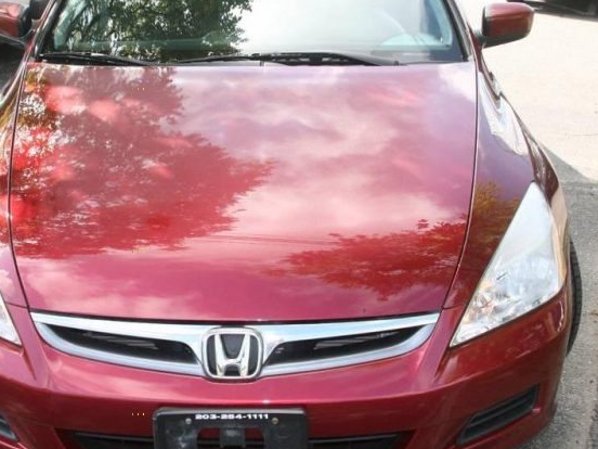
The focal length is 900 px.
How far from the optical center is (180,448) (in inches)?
81.7

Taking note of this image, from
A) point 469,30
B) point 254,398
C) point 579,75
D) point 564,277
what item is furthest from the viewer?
point 579,75

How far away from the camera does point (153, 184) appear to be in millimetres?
2445

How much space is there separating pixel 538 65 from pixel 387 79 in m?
4.99

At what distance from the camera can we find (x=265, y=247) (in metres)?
2.23

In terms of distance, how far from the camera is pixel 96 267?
2195 mm

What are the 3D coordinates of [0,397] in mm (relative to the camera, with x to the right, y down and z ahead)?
(-693, 401, 2147)

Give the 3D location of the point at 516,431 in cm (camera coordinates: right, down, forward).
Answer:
(55, 52, 225)

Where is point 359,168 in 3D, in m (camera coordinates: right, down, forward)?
(0.17, -0.16, 2.51)

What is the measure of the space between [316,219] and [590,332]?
60.6 inches

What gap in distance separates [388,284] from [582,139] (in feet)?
12.5

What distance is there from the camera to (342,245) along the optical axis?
2.24 m

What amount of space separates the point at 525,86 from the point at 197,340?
17.6 ft

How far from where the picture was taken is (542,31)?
9.01 m

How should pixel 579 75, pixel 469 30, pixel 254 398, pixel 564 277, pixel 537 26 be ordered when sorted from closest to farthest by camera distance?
pixel 254 398 → pixel 564 277 → pixel 469 30 → pixel 579 75 → pixel 537 26

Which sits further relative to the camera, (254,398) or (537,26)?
(537,26)

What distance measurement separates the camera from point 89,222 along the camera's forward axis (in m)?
2.32

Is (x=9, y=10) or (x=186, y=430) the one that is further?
(x=9, y=10)

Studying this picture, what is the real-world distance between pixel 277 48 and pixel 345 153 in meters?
0.75

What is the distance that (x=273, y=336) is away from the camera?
2.07 m

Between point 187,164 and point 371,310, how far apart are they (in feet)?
2.42

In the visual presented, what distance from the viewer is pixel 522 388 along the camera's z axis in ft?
7.22

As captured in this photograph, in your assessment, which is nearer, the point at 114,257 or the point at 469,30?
the point at 114,257
